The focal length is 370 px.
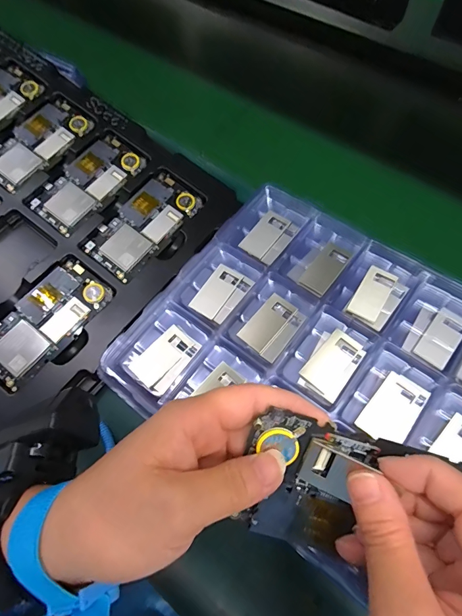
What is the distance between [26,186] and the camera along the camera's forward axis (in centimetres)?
40.9

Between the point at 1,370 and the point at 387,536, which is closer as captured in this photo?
the point at 387,536

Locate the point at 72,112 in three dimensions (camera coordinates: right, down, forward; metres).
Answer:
(-0.190, -0.235, 0.445)

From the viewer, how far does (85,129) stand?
438mm

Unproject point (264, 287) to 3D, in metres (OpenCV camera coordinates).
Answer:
(0.025, -0.016, 0.280)

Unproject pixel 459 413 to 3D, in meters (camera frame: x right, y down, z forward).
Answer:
(0.145, 0.067, 0.237)

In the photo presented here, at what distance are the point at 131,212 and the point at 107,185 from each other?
0.151ft

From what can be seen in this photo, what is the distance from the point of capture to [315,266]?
28.6cm

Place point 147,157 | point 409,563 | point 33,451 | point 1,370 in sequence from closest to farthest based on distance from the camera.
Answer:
point 409,563 < point 33,451 < point 1,370 < point 147,157

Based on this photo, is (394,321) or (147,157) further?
(147,157)

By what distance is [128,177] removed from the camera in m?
0.42

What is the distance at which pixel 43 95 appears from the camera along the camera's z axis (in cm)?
45.0

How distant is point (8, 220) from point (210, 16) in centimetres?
59.7

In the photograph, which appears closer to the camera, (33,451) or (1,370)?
(33,451)

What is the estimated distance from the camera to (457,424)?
0.766 feet

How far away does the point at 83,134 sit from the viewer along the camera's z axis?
436 mm

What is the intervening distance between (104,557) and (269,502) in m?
0.08

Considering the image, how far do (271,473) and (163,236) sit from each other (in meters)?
0.29

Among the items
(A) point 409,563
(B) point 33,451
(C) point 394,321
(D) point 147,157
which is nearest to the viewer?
(A) point 409,563

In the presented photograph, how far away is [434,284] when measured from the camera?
0.897 feet

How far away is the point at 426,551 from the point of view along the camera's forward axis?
170mm

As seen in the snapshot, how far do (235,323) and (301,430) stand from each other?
0.11 meters

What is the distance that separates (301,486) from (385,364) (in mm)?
110
